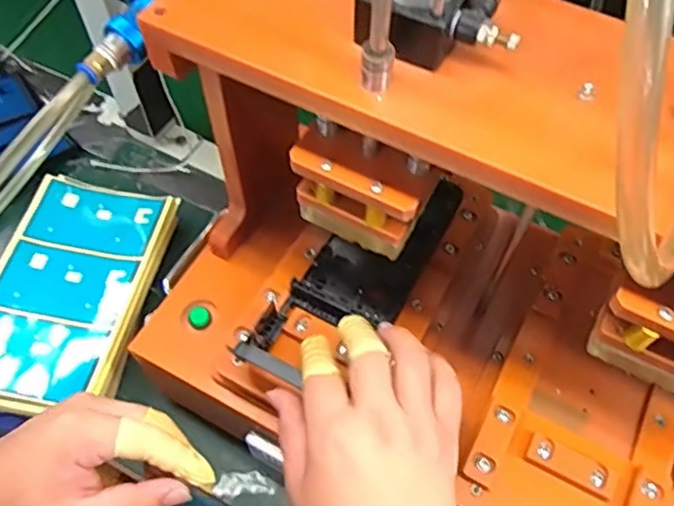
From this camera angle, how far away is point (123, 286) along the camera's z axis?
59.1 centimetres

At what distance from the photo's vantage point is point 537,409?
1.374 feet

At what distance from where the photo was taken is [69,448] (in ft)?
1.093

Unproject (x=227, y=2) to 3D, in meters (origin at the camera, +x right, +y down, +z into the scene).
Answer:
(-0.059, -0.135, 0.336)

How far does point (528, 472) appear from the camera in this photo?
0.396 metres

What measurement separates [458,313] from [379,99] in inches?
9.59

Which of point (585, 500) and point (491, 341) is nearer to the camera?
point (585, 500)

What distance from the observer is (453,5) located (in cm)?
28.4

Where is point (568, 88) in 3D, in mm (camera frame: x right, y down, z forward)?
(110, -78, 296)

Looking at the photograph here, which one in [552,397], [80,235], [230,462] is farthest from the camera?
[80,235]

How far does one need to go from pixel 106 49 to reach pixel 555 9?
0.248 m

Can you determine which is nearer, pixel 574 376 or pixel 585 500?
pixel 585 500

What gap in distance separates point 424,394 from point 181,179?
45.3 cm

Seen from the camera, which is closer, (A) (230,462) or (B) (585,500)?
(B) (585,500)

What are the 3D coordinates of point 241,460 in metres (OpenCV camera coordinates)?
(-0.085, 0.184, 0.552)

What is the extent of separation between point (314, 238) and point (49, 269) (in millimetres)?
287

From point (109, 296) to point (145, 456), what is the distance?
265 millimetres

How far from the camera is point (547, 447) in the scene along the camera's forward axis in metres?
0.400

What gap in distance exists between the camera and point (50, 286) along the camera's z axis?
59.8 cm

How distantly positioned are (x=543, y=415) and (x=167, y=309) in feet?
0.947

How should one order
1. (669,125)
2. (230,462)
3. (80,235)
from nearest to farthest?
1. (669,125)
2. (230,462)
3. (80,235)

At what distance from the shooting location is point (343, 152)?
1.141ft

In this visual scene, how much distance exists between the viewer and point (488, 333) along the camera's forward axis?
19.25 inches
